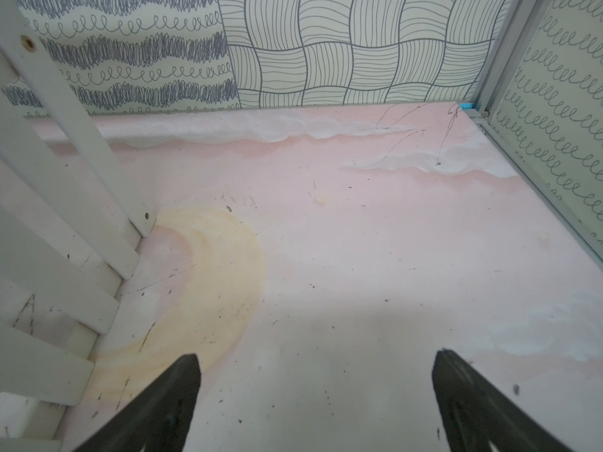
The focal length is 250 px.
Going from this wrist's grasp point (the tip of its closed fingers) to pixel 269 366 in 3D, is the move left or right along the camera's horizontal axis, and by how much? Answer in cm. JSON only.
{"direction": "left", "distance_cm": 2.5}

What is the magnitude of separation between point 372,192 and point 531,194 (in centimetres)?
15.9

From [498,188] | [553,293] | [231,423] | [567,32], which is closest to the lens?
[231,423]

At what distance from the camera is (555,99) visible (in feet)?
0.97

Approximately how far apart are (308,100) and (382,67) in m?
0.12

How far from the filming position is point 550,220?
22.3 centimetres

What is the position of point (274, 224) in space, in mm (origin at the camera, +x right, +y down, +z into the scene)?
(-24, -2, 238)

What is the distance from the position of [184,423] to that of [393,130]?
0.34 meters

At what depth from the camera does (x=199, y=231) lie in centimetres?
23.6

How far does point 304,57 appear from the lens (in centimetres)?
36.2

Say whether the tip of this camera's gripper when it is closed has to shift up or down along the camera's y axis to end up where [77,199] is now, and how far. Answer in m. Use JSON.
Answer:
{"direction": "up", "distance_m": 0.064}

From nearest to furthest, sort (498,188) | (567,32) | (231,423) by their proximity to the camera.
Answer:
(231,423) < (498,188) < (567,32)

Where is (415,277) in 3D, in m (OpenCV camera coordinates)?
(0.090, 0.038, 0.196)

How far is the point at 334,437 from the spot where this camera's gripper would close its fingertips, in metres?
0.07

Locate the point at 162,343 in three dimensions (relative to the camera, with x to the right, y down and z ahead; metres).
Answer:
(-0.093, 0.074, 0.177)

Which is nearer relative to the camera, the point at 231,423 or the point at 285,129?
the point at 231,423

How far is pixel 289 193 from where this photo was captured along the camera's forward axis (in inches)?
10.31

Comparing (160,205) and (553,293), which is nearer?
(553,293)

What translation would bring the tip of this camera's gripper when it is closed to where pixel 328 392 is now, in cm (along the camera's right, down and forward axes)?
(1.1, 4.4, 5.7)

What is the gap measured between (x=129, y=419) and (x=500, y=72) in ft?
1.68

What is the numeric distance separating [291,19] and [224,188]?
0.23m

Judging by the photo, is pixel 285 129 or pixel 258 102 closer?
pixel 285 129

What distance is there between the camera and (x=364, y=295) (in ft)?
0.62

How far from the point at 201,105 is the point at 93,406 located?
379 millimetres

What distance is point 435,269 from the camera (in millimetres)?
199

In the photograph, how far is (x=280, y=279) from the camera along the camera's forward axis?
202 mm

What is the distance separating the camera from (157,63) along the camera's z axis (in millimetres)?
366
